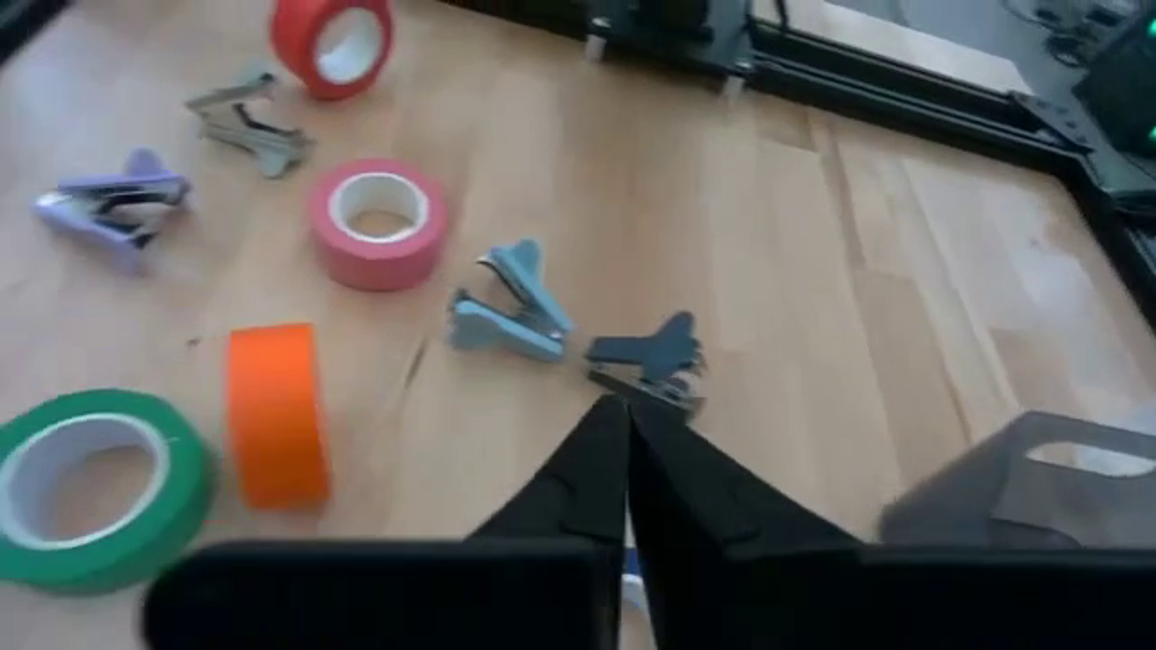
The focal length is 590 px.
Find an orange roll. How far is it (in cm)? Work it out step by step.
Location: (275, 405)
Edge pixels: (264, 327), (285, 508)
Size in pixels = sqrt((285 - 264)^2 + (508 - 327)^2) = 182 px
Actual size ≈ 5.8 cm
Distance from the camera = focal length * actual size / size in pixels = 590 * 5.8 / 182 = 18.8 cm
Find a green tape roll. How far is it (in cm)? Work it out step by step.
Location: (94, 421)
Edge pixels: (105, 390), (105, 591)
Size in pixels = 591 - 390 = 201 px
Actual size ≈ 6.3 cm
Distance from the camera = focal length * actual size / size in pixels = 590 * 6.3 / 201 = 18.5 cm
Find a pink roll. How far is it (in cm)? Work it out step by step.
Location: (387, 262)
Edge pixels: (311, 224), (447, 224)
Size in pixels = 447 - 311 = 136 px
Actual size ≈ 5.8 cm
Distance from the camera = focal length * actual size / size in pixels = 590 * 5.8 / 136 = 25.2 cm
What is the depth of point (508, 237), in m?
0.31
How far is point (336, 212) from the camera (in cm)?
26.0
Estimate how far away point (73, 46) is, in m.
0.30
